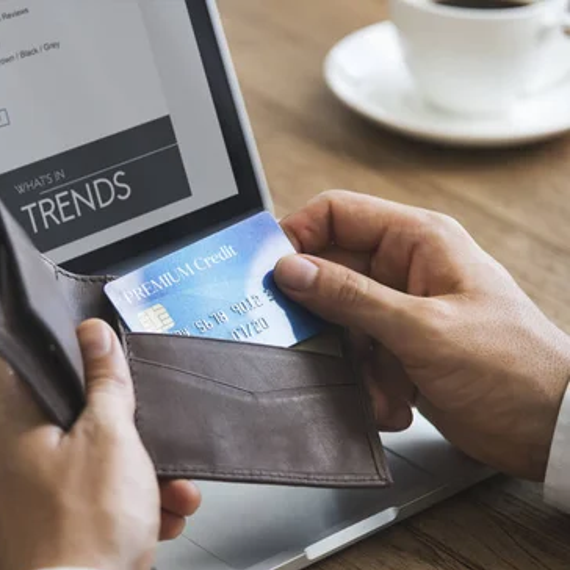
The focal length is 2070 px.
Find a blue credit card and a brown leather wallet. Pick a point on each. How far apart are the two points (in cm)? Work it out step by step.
Blue credit card: pixel (218, 290), depth: about 80.7 cm
Brown leather wallet: pixel (168, 371), depth: about 76.7 cm
Offset across the image: about 3.7 cm
Depth offset = 80.7 - 76.7 = 4.0 cm
Total distance = sqrt(offset across the image^2 + depth offset^2) = sqrt(3.7^2 + 4.0^2) = 5.4 cm
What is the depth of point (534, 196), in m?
1.07
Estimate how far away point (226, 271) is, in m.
0.81
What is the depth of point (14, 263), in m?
0.68
